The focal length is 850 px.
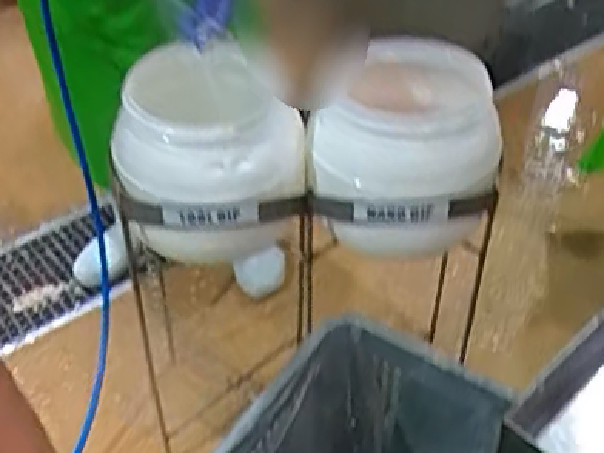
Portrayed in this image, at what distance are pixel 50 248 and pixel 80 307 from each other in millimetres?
152

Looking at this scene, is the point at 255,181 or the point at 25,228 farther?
the point at 25,228

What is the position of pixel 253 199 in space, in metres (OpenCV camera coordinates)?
(-0.059, -0.033, 1.041)

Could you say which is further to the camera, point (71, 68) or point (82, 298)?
point (82, 298)

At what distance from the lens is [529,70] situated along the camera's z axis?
6.935 ft

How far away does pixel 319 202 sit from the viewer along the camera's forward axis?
3.516 feet

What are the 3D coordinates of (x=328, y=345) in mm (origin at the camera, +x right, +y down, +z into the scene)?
(31, 139, 992)

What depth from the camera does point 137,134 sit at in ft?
3.335

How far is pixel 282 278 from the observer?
1521 mm

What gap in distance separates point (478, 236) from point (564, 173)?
3.105ft

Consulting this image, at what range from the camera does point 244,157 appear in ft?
3.326

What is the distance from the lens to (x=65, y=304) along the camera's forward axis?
63.02 inches

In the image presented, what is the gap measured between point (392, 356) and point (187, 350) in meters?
0.564

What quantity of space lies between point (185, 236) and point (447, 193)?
1.096ft

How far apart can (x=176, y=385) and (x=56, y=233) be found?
42.6cm

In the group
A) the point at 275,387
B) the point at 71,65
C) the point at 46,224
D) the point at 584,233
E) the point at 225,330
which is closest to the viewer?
the point at 275,387

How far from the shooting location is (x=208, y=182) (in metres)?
1.010

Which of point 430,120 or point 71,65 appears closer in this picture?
point 430,120

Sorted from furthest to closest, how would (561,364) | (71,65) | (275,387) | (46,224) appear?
(46,224), (71,65), (275,387), (561,364)

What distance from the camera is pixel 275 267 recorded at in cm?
151.3

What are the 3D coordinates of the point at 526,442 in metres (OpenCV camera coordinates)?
(0.178, 0.172, 0.679)

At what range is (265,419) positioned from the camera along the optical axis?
95.8cm

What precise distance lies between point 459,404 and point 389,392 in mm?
97
